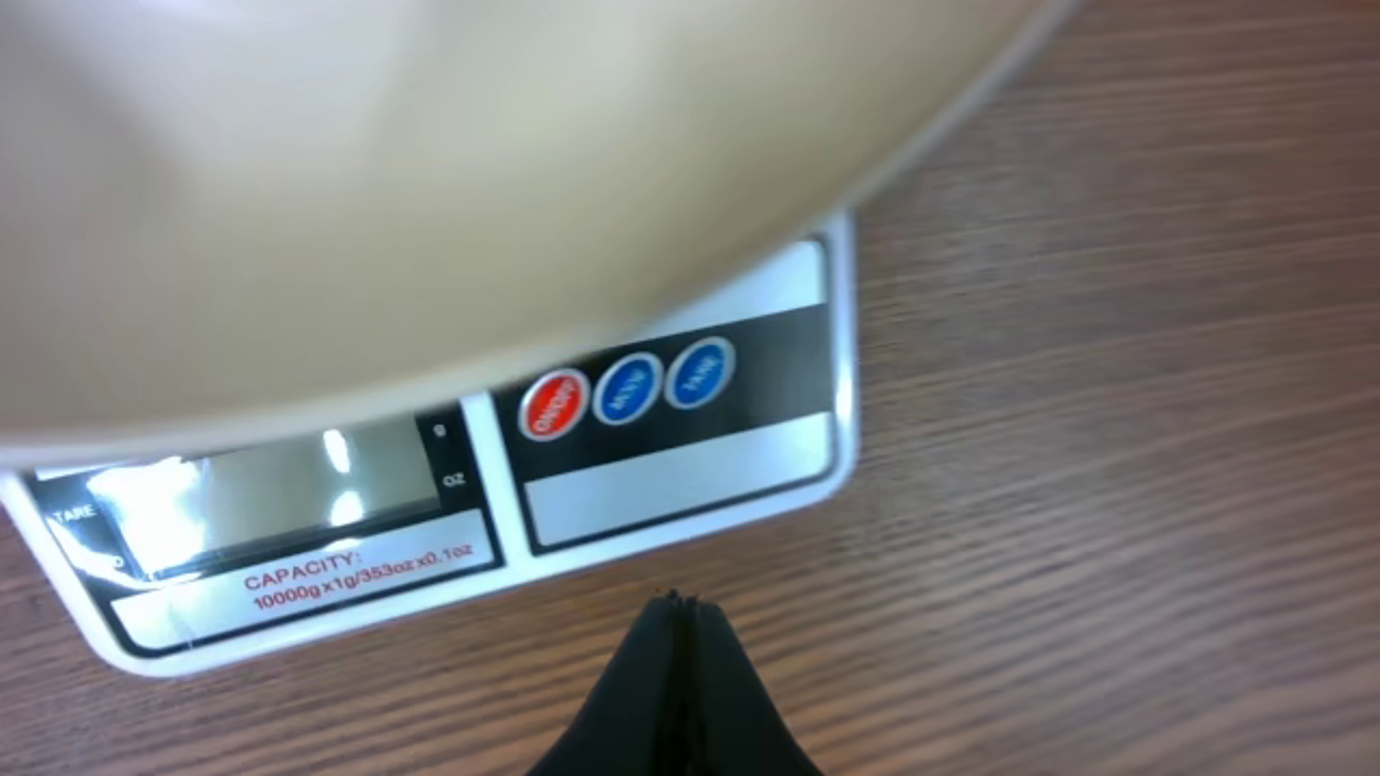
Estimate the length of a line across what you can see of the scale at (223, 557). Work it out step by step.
Actual size ≈ 15.1 cm
Edge pixels: (60, 596), (853, 351)
Size in the image = √((853 − 60)² + (596 − 351)²) = 830 px
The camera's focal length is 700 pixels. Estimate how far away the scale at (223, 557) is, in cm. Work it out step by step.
Distance from the camera = focal length × actual size / size in the image = 700 × 15.1 / 830 = 12.7 cm
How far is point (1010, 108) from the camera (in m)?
0.162
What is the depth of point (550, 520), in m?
0.139
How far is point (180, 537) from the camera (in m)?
0.121
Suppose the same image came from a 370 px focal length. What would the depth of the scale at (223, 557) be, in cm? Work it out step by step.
Distance from the camera = focal length × actual size / size in the image = 370 × 15.1 / 830 = 6.7 cm
